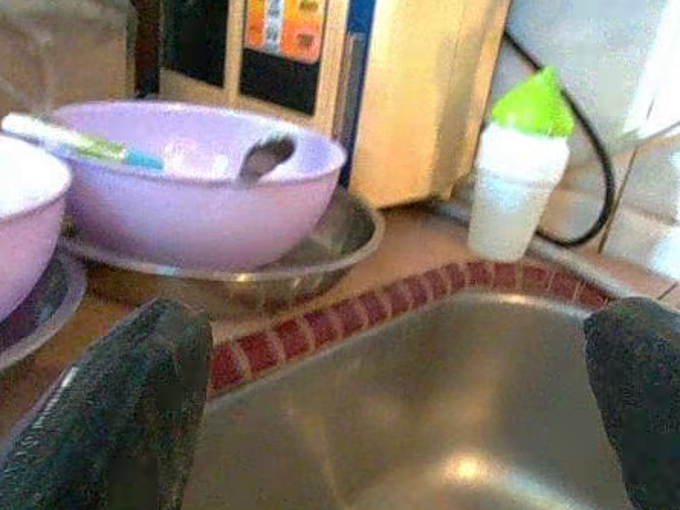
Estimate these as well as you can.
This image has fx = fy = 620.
Measured from the camera, the spot at pixel (x=508, y=312) sits behind the spoon @ (x=265, y=154) by fifteen centimetres.
Measured point to point, the spot at pixel (x=119, y=432) and the spot at pixel (x=156, y=80) are forty-five centimetres apart.
Of the spot at pixel (x=165, y=406) and the spot at pixel (x=156, y=80), the camera is closer to the spot at pixel (x=165, y=406).
The scene depth at the spot at pixel (x=38, y=422) is six centimetres.
